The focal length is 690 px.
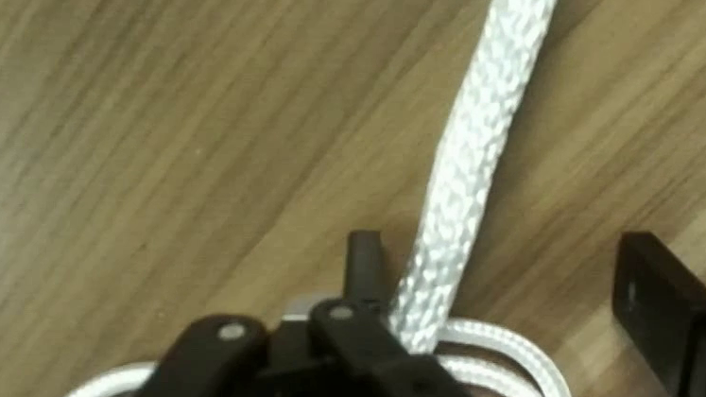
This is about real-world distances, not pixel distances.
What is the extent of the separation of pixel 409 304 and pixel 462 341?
19mm

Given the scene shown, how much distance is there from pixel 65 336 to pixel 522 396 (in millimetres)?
114

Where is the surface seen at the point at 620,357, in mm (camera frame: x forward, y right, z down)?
(170, 66, 39)

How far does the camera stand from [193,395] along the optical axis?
0.100m

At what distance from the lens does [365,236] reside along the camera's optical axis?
15.8 cm

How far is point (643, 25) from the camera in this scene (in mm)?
154

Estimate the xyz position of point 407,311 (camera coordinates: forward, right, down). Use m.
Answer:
(0.158, 0.013, 0.026)

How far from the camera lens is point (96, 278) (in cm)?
17.2

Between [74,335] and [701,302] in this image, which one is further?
[74,335]

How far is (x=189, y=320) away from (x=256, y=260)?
0.90 inches

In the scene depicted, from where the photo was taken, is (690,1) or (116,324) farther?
(116,324)

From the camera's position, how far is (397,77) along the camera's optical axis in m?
0.159

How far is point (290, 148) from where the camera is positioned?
0.163 m

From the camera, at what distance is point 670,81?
15.6 cm

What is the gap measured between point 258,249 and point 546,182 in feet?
0.231

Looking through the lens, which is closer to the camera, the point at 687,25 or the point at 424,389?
the point at 424,389

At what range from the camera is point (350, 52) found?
0.158 m

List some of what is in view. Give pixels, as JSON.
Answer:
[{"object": "thick white braided rope", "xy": [481, 104]}]
